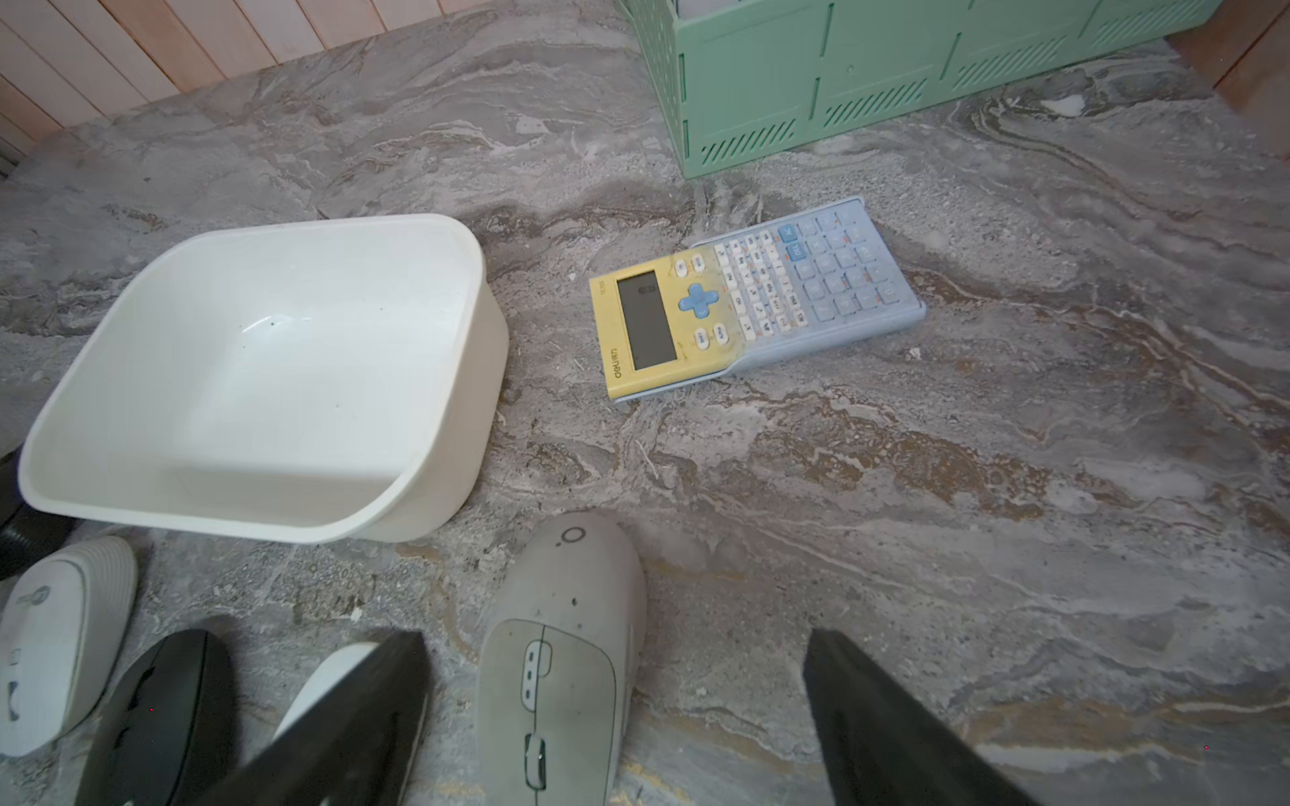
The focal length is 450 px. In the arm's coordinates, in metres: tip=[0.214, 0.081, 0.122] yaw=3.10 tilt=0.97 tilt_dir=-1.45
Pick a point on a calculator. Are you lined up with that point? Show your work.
Calculator: at (795, 287)
Going straight down, the gripper lands at: (682, 655)
Offset right in the picture ≈ 0.072 m
Offset up in the picture ≈ 0.164 m
Picture right, in the arm's axes = (cos(yaw), sin(yaw)) = (cos(3.10), sin(3.10)) = (-0.999, 0.042)
Picture up, in the arm's axes = (-sin(yaw), cos(yaw)) = (-0.042, -0.999)
Move = offset right × picture right + offset up × picture up = 0.072 × (-0.999, 0.042) + 0.164 × (-0.042, -0.999) = (-0.079, -0.161) m
New position = tip + move = (0.214, 0.081) + (-0.079, -0.161) = (0.135, -0.080) m
Length of the move = √((-0.079)² + (-0.161)²) = 0.179 m
Lined up (within 0.02 m)? 0.179 ≥ 0.02, so no
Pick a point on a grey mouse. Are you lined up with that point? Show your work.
Grey mouse: at (566, 625)
Going straight down, the gripper lands at: (682, 655)
Offset right in the picture ≈ -0.040 m
Offset up in the picture ≈ 0.008 m
Picture right, in the arm's axes = (cos(yaw), sin(yaw)) = (cos(3.10), sin(3.10)) = (-0.999, 0.042)
Picture up, in the arm's axes = (-sin(yaw), cos(yaw)) = (-0.042, -0.999)
Move = offset right × picture right + offset up × picture up = -0.040 × (-0.999, 0.042) + 0.008 × (-0.042, -0.999) = (0.040, -0.010) m
New position = tip + move = (0.214, 0.081) + (0.040, -0.010) = (0.254, 0.071) m
Length of the move = √(0.040² + (-0.010)²) = 0.041 m
Lined up (within 0.02 m)? 0.041 ≥ 0.02, so no
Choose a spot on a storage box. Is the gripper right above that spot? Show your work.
Storage box: at (772, 74)
Going straight down, the gripper lands at: (682, 655)
Offset right in the picture ≈ 0.075 m
Offset up in the picture ≈ 0.280 m
Picture right, in the arm's axes = (cos(yaw), sin(yaw)) = (cos(3.10), sin(3.10)) = (-0.999, 0.042)
Picture up, in the arm's axes = (-sin(yaw), cos(yaw)) = (-0.042, -0.999)
Move = offset right × picture right + offset up × picture up = 0.075 × (-0.999, 0.042) + 0.280 × (-0.042, -0.999) = (-0.087, -0.277) m
New position = tip + move = (0.214, 0.081) + (-0.087, -0.277) = (0.127, -0.196) m
Length of the move = √((-0.087)² + (-0.277)²) = 0.290 m
Lined up (within 0.02 m)? 0.290 ≥ 0.02, so no
